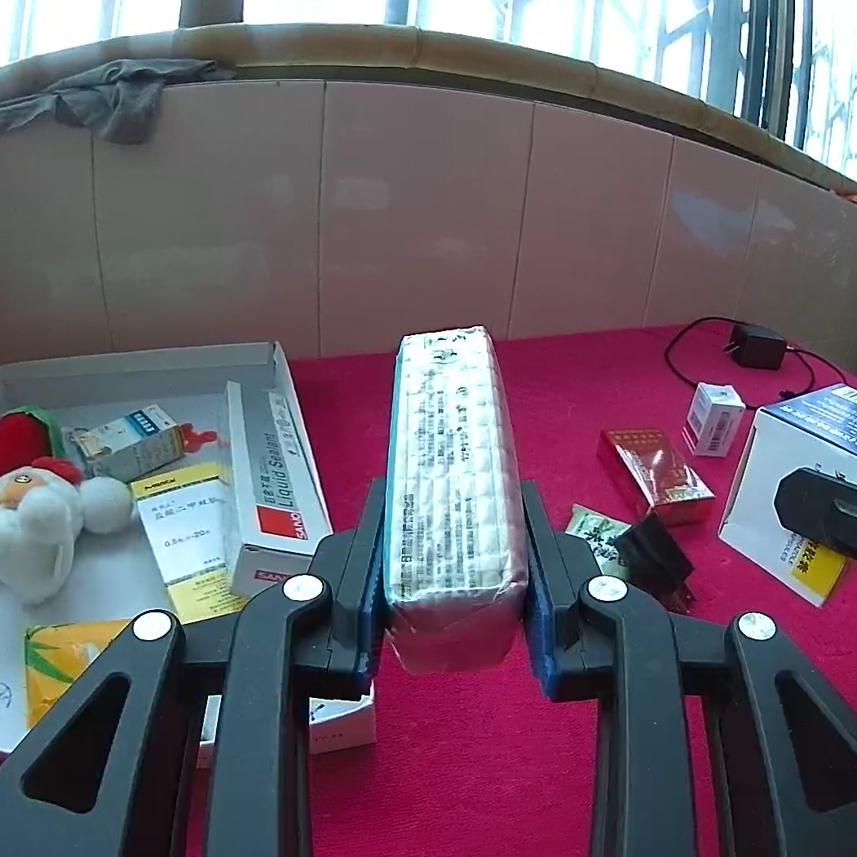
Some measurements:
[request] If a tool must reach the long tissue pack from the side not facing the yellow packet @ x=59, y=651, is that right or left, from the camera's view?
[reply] Right.
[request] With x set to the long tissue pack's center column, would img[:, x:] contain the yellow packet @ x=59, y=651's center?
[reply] No.
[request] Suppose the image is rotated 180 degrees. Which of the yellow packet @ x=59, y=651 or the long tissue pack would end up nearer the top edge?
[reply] The yellow packet.
